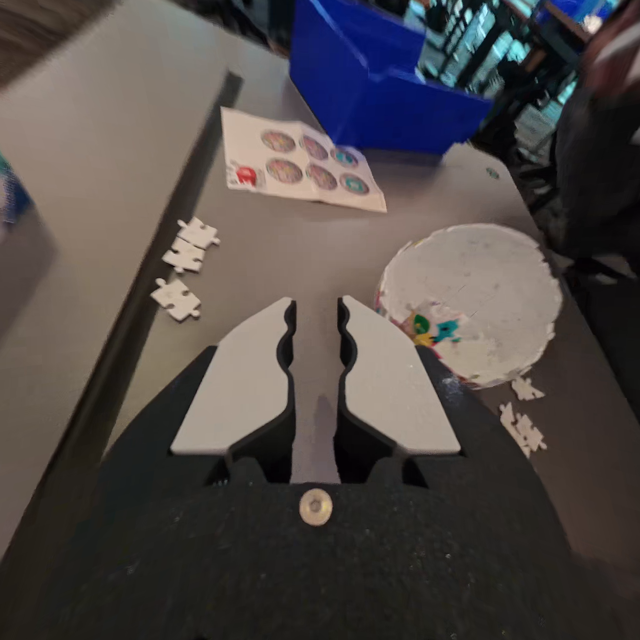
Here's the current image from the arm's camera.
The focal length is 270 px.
Query: What's the spatial distance between point (387, 352) and point (296, 391)? Report lengths in inches. Round it. Reply in plain English.
Result: That's roughly 6 inches.
Query: Which of these is closer to the viewer: point (387, 352) or point (296, 174)? Reply in plain English.
Result: It's point (387, 352).
Query: Measure how far point (296, 174) and point (245, 490) are from each other. Report lengths in inches. Round it. Reply in plain English.
Result: Just about 14 inches.
Query: Need the closer of point (84, 541) and point (296, 391) to the camera. Reply in plain English.
Result: Point (84, 541).
Query: What's the distance to point (617, 104) from the camera position? Report lengths in inches. Round it. Reply in plain English.
Result: 9 inches, roughly.
Query: What's the distance from my viewpoint to point (245, 490)? Report lengths in inches. Round it. Reply in plain English.
Result: It's 2 inches away.
Query: Compute the depth of point (201, 302) in camera coordinates. Report lengths in inches. Round it. Reply in plain English.
Result: Estimated at 9 inches.
